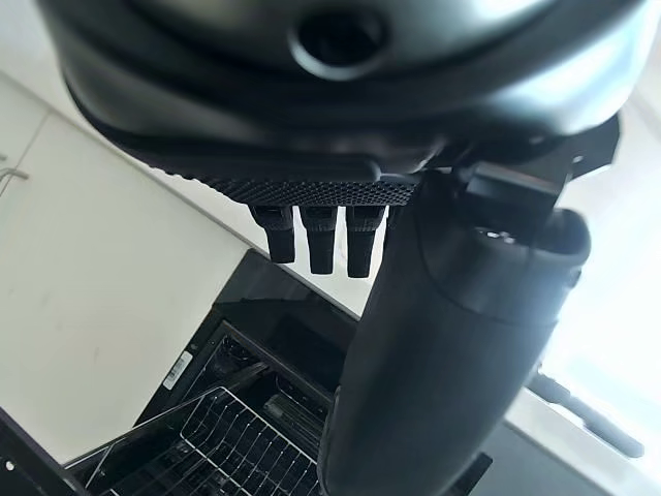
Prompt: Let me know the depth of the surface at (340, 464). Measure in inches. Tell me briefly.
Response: 3.4in, roughly.

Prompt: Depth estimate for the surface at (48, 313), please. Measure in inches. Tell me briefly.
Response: The surface at (48, 313) sits about 18.2in away.

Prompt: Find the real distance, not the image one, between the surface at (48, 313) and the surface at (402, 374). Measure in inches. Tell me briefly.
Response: roughly 23.8in

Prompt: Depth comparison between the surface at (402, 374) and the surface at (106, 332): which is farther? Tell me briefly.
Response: The surface at (106, 332) is the more distant one.

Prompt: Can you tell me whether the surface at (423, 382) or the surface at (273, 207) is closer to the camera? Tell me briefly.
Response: That's the surface at (423, 382).

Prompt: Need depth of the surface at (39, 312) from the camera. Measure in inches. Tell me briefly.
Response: It's roughly 18.3in from the lens.

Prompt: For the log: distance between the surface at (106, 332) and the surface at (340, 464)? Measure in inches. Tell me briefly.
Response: Looks like 19.8in.

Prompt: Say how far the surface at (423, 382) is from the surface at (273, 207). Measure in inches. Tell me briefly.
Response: About 3.2in, straight-line.

